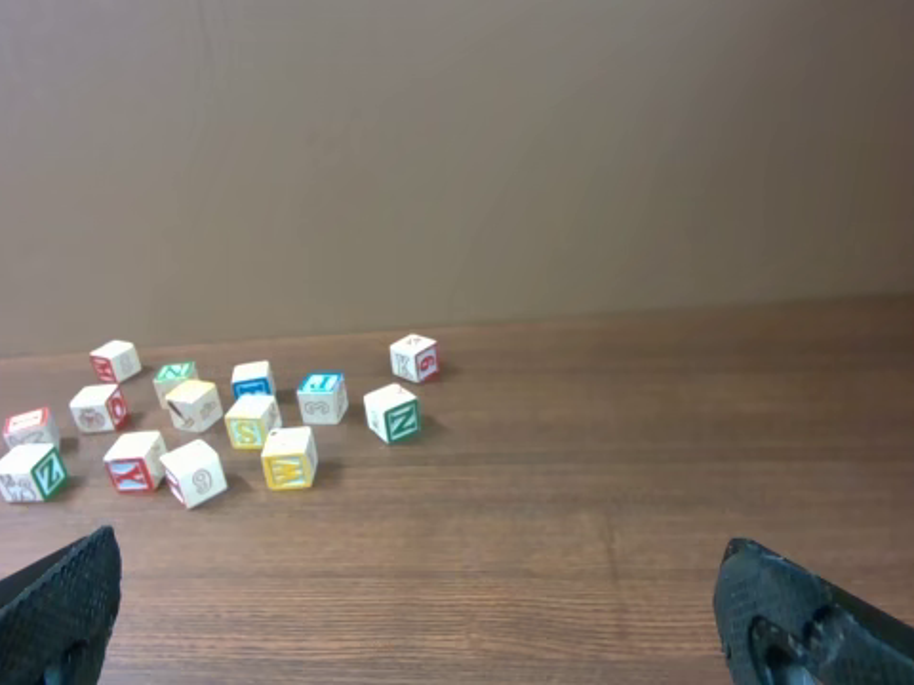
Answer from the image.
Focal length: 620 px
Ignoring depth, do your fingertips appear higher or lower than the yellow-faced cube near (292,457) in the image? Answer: Lower.
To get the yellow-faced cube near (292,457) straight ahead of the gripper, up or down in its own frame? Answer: Down.
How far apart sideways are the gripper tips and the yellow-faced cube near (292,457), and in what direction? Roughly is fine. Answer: 9 cm to the left.
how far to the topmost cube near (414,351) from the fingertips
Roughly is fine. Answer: 43 cm.
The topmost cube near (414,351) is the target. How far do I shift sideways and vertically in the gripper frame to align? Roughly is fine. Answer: 1 cm to the left; 15 cm down.
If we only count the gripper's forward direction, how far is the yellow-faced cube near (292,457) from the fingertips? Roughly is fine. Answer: 27 cm.
